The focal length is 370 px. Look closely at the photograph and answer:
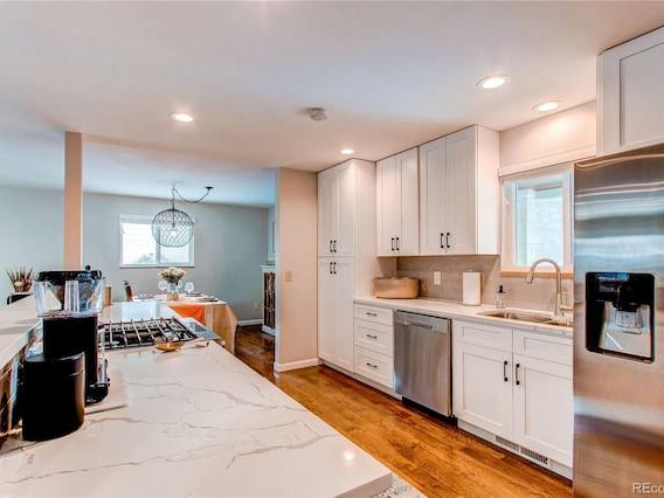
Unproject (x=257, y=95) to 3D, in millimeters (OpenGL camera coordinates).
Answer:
(-476, 986, -2370)

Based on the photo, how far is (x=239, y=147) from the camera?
352 centimetres

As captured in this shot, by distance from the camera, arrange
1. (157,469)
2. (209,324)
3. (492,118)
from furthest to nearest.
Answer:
(209,324), (492,118), (157,469)

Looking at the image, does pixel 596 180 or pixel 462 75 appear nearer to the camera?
pixel 596 180

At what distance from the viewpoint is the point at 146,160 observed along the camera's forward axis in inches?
158

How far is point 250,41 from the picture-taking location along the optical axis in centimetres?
178

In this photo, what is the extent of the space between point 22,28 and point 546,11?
7.58 ft

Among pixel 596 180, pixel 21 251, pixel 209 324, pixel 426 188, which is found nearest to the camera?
pixel 596 180

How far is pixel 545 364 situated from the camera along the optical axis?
2.19 m

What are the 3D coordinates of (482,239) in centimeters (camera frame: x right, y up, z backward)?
(120, 8, -295)

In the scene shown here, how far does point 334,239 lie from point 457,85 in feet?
7.42

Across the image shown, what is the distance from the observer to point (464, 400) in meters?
2.70

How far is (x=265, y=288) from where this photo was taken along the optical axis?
6633 mm

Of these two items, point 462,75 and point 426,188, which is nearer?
point 462,75

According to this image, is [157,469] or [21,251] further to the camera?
[21,251]

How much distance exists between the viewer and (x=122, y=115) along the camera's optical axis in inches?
106

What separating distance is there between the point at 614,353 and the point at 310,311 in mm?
3191

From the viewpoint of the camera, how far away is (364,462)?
77cm

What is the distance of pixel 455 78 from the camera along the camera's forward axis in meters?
2.15

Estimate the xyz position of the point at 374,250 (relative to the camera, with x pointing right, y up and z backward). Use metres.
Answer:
(0.47, -0.02, -4.04)

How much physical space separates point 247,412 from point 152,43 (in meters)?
1.76

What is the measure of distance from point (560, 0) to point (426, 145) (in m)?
1.90

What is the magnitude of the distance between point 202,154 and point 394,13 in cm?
271
